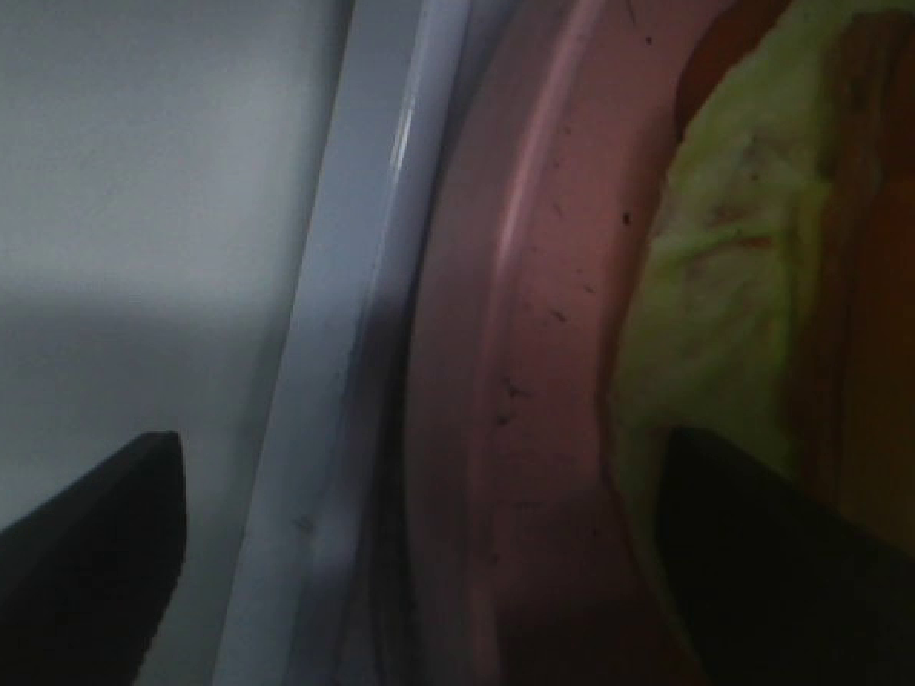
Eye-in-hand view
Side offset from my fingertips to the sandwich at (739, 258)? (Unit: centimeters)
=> 4.7 to the right
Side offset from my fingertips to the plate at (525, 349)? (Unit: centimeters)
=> 1.5 to the right
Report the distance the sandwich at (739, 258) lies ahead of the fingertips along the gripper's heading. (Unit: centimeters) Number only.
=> 0.8
